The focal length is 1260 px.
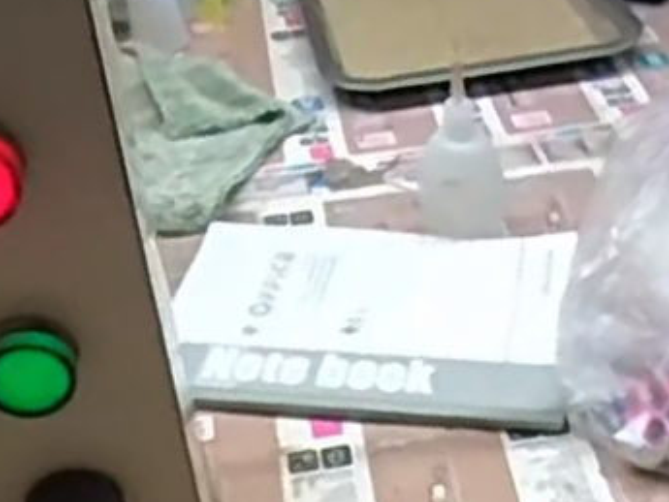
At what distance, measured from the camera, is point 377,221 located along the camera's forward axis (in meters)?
0.672

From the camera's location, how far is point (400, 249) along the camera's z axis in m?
0.644

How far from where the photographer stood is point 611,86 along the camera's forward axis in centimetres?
76.5

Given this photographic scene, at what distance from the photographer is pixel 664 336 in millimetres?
525

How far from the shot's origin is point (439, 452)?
1.745ft

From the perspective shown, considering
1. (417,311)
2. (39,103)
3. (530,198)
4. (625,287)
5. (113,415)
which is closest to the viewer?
(39,103)

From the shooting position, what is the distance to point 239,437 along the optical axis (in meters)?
0.552

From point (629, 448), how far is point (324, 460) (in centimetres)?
12.7

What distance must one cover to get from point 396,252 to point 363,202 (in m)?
0.055

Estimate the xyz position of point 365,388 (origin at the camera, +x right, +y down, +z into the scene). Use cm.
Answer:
(1.4, 6.1, 56.0)

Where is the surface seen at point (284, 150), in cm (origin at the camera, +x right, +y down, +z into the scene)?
(-2.9, -5.9, 74.1)

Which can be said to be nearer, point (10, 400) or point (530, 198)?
point (10, 400)

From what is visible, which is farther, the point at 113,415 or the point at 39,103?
the point at 113,415

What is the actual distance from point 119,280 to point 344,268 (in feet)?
0.880

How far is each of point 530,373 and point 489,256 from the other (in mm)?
98

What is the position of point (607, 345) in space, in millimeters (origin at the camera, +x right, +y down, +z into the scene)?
(117, 41, 535)

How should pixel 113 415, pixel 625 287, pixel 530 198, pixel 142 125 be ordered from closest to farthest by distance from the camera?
1. pixel 113 415
2. pixel 625 287
3. pixel 530 198
4. pixel 142 125

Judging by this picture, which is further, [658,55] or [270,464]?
[658,55]

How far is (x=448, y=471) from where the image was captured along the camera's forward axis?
1.713ft

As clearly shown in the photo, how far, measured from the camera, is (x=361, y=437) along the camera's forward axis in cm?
54.4

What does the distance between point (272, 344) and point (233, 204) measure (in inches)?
5.11

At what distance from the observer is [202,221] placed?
67.6 cm

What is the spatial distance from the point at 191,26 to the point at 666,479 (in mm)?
499
